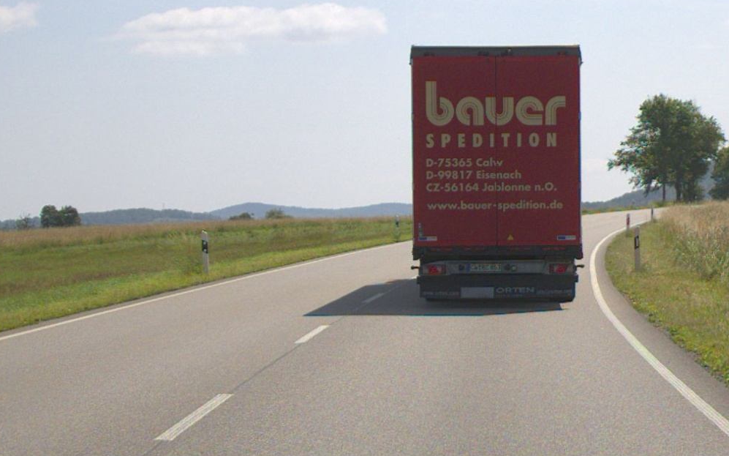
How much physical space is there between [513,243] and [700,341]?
27.8ft

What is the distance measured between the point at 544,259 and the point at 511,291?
2.23 feet

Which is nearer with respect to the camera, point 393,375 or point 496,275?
point 393,375

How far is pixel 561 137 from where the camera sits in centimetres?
3674

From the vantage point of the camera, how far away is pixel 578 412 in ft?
61.3

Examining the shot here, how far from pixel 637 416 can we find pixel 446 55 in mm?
18913

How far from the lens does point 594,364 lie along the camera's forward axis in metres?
24.4

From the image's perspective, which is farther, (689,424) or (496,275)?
(496,275)

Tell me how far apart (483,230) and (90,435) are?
20.3m

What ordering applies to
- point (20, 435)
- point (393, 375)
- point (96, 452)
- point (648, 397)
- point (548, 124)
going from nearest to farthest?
point (96, 452)
point (20, 435)
point (648, 397)
point (393, 375)
point (548, 124)

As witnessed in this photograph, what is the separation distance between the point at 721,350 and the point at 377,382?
6.31 meters

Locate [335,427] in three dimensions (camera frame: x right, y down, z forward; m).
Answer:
(-0.20, 1.37, 17.35)

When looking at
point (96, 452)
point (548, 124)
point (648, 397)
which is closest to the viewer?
point (96, 452)

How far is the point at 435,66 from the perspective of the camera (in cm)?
3690

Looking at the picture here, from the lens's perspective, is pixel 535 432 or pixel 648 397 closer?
pixel 535 432

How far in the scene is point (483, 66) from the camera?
3679cm

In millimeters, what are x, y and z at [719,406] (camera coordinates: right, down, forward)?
(2729, 1363, 19172)

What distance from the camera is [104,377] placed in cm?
2262

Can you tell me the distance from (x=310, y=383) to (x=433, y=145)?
1578 centimetres

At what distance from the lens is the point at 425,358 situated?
24996mm

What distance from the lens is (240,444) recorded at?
16142 mm

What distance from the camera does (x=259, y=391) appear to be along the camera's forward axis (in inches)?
810

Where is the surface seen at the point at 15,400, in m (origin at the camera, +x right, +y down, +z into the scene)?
(-2.73, 1.35, 19.79)
